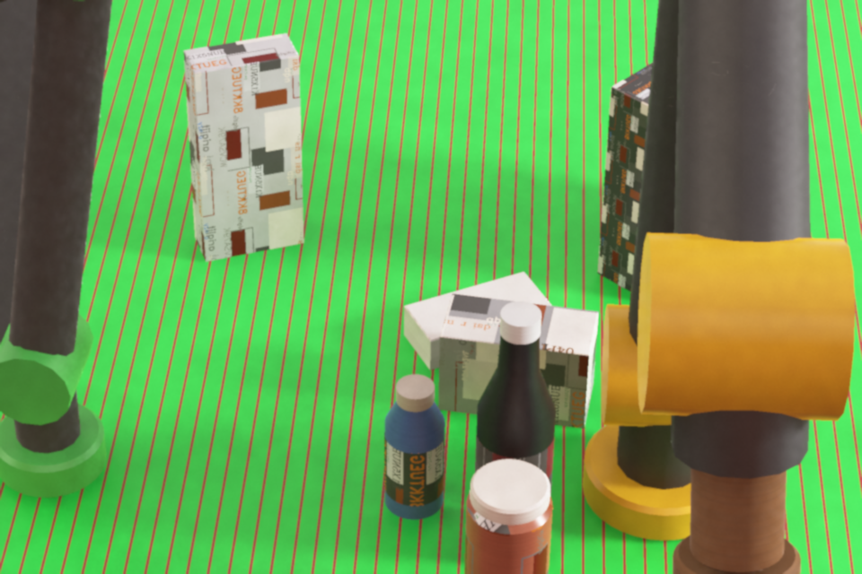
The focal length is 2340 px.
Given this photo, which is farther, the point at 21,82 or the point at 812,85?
the point at 21,82

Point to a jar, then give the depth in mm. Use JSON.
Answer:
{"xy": [508, 519], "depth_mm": 1698}

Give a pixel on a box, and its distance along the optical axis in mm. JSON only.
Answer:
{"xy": [245, 145], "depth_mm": 2081}

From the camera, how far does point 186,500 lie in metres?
1.895

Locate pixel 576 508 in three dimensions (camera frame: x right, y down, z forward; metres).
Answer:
(0.118, 0.180, 1.893)

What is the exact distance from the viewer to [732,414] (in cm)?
119.8

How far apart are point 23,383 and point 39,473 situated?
88 millimetres

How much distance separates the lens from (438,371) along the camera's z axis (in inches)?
79.77

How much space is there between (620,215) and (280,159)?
30.8 cm

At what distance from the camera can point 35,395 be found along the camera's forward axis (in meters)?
1.832

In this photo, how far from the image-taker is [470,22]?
2.478 m

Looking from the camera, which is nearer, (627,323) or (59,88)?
(59,88)

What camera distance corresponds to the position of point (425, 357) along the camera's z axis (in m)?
2.029

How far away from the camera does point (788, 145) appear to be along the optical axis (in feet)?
4.067

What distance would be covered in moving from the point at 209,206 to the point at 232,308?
96mm

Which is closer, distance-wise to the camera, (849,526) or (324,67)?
(849,526)

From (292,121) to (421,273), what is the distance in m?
0.185

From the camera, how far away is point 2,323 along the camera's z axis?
3135 millimetres

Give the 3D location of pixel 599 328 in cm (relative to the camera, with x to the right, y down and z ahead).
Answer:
(14.9, 3.7, 207.6)
